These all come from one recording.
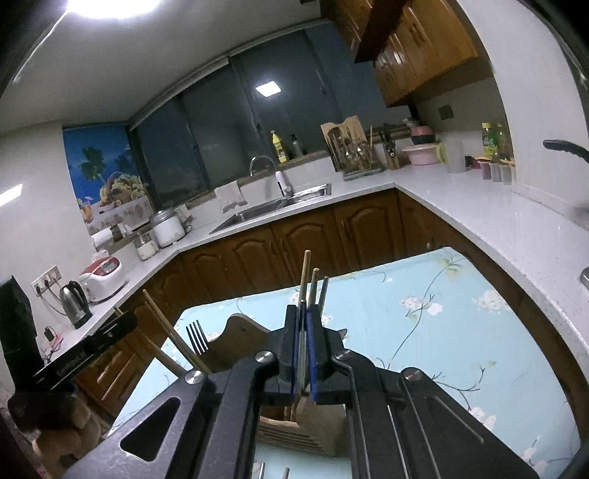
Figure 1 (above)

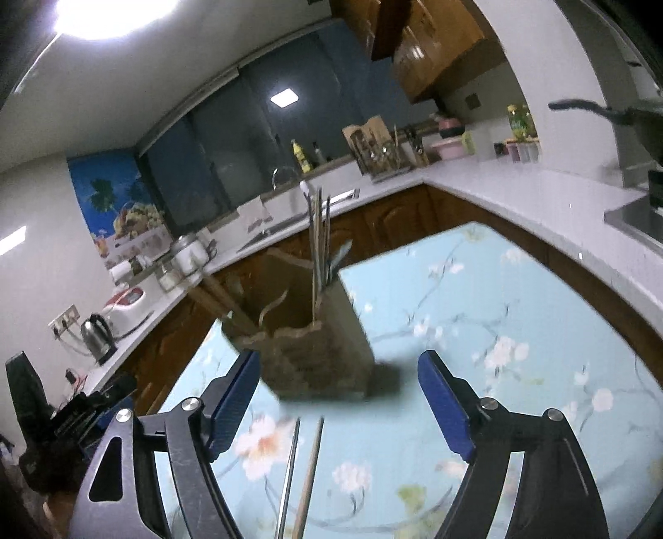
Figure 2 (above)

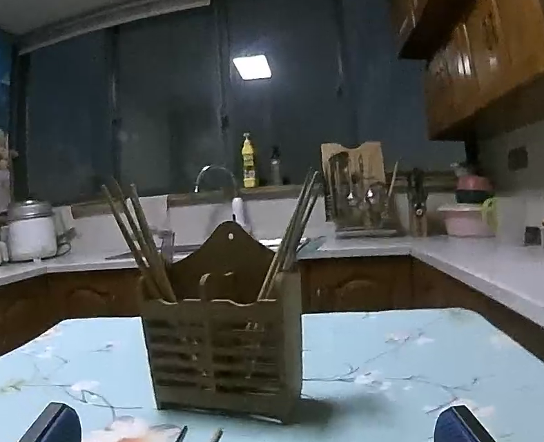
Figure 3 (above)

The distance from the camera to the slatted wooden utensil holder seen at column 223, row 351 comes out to 0.37 m.
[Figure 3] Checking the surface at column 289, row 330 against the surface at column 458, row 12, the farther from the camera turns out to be the surface at column 458, row 12.
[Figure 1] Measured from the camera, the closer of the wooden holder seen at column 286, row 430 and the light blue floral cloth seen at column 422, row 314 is the wooden holder.
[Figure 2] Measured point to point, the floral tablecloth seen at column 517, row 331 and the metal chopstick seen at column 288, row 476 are 0.31 m apart.
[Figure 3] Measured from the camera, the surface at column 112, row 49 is 2.30 m away.
